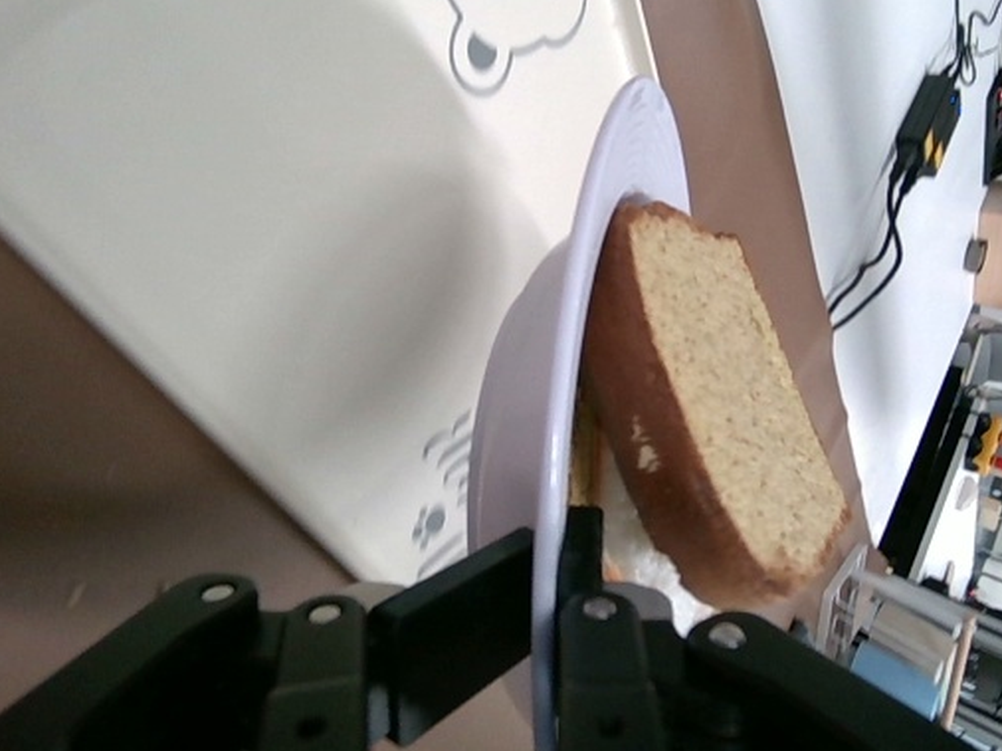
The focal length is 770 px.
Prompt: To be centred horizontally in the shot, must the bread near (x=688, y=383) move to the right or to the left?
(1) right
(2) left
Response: 2

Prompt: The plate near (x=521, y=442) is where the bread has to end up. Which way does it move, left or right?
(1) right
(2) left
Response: 2

